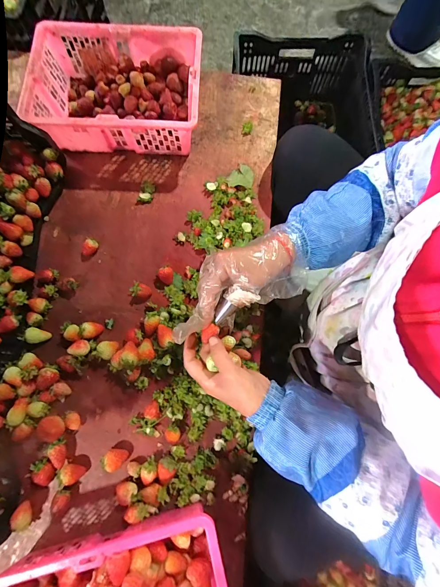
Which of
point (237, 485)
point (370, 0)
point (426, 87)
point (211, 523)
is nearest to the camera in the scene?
point (211, 523)

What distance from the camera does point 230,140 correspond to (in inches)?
21.12

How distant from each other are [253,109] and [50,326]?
1.762ft

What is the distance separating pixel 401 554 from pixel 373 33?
1710 mm

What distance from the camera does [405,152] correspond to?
0.329 meters

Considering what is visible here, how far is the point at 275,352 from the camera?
649mm

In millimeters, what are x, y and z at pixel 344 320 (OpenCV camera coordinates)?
(179, 39, 413)

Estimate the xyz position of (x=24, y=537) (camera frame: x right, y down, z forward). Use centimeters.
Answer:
(-27.1, 33.7, 39.6)

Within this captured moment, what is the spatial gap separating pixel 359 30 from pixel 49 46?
1275 mm

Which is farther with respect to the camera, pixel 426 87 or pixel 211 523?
pixel 426 87

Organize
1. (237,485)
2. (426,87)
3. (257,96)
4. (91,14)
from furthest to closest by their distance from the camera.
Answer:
1. (426,87)
2. (91,14)
3. (257,96)
4. (237,485)

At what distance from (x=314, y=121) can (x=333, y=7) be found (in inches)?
22.82

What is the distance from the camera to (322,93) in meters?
0.993

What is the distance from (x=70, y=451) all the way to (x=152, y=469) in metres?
0.126

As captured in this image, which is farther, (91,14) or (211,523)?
(91,14)

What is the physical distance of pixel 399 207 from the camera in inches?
13.74

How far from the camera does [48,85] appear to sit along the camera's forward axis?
19.16 inches

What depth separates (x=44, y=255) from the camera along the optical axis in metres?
0.487

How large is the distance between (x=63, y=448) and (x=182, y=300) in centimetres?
26.8

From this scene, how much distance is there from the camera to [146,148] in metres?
0.512

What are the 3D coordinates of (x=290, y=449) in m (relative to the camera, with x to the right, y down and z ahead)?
(0.073, 0.162, 0.298)

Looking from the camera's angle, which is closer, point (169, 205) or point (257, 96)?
point (169, 205)

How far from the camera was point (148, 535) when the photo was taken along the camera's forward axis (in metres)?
0.320
